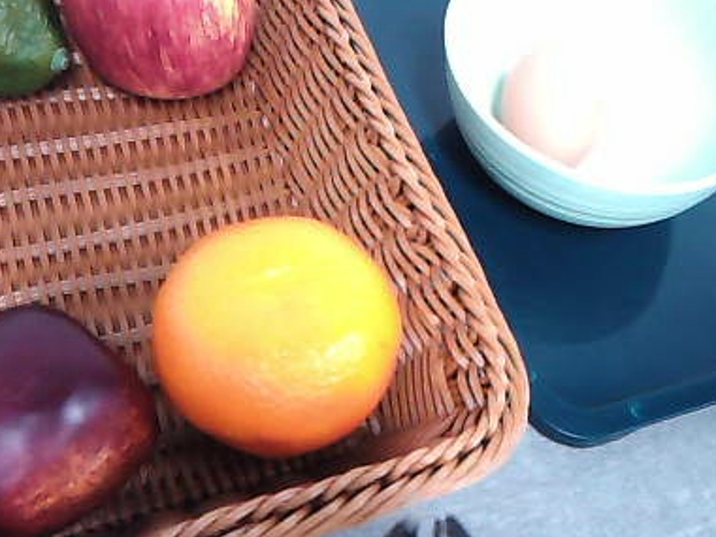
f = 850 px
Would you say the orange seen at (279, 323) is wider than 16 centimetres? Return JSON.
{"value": false}
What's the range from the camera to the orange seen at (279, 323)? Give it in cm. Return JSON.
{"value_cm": 24.3}
